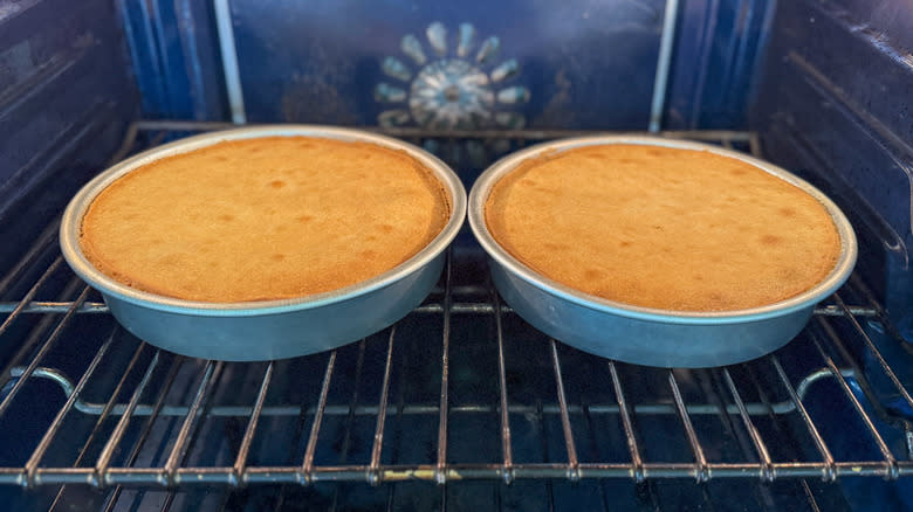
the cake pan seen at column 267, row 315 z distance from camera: 55 centimeters
